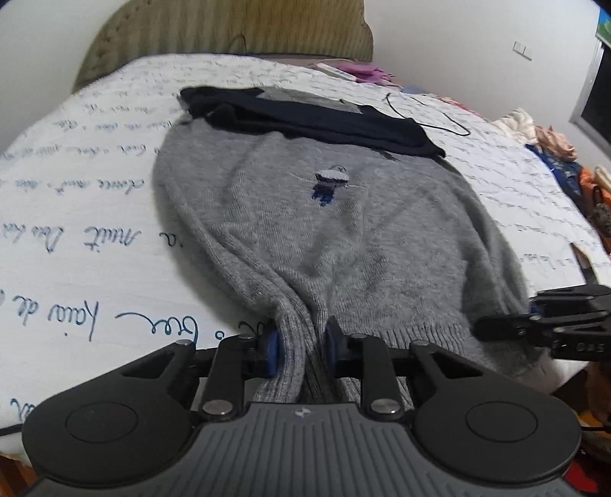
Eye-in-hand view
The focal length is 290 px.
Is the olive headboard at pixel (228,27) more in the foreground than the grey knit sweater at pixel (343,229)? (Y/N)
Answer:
N
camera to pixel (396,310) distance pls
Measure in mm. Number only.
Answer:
181
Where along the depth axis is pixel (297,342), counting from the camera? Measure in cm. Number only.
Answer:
12.3
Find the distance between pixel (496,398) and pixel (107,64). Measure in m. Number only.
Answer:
1.102
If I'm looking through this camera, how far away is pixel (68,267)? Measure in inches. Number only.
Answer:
5.8
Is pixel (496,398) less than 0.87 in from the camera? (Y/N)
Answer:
N
